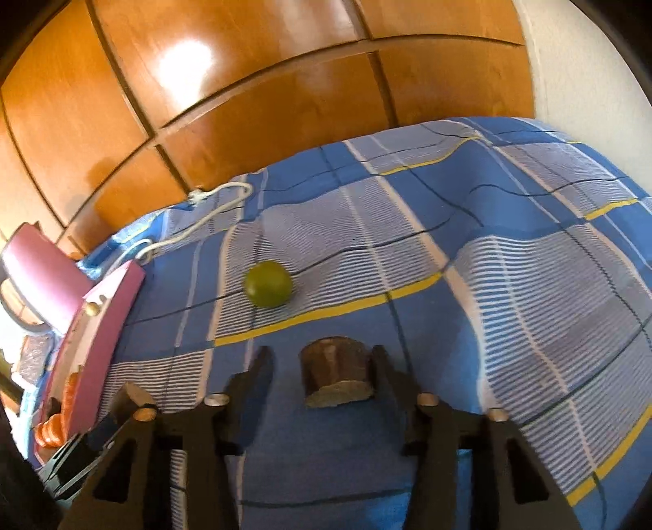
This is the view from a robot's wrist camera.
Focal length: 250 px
Estimate the width of the green fruit located at x=268, y=282: is it above 10 millimetres?
[A] Yes
[B] No
A
With respect to the green fruit located at x=268, y=282, what is the relative position of the blue checked cloth located at x=490, y=249 along the camera's left/right, up/down and forward/back axes?
[A] left 130 millimetres; up 19 millimetres; back 40 millimetres
[B] right 130 millimetres; up 19 millimetres; back 40 millimetres
B
